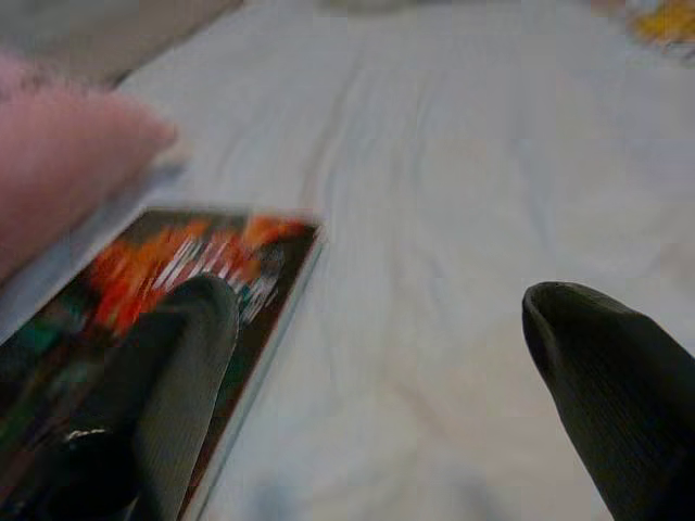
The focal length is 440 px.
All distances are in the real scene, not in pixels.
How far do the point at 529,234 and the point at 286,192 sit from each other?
0.637ft

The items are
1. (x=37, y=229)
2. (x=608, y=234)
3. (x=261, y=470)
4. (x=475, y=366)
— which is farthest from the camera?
(x=608, y=234)

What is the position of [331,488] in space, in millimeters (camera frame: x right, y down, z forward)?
(-6, 102, 195)

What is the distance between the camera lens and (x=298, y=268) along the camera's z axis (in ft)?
0.939

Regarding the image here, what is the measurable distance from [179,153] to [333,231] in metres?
0.195

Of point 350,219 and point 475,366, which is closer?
point 475,366

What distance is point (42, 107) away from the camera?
278 mm

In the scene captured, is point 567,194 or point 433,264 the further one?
point 567,194

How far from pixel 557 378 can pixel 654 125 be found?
0.485m

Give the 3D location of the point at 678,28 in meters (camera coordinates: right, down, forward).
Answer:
(0.513, -0.355, 0.678)

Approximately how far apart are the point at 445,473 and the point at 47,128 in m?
0.303

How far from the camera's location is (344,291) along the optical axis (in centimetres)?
28.4

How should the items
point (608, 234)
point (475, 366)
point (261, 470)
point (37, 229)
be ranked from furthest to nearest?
point (608, 234) > point (37, 229) > point (475, 366) > point (261, 470)

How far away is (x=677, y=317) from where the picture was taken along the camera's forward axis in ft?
0.852

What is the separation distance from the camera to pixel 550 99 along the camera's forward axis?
1.661 feet

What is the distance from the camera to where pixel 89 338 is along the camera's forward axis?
25.1 cm

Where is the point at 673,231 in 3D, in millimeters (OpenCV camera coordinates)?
(241, -20, 321)

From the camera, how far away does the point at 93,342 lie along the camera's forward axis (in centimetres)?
24.9

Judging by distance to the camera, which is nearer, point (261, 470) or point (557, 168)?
point (261, 470)

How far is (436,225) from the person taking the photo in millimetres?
333

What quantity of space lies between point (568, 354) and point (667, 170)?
0.398 m

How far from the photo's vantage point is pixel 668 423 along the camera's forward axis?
60 millimetres

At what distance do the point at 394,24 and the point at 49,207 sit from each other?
688 mm
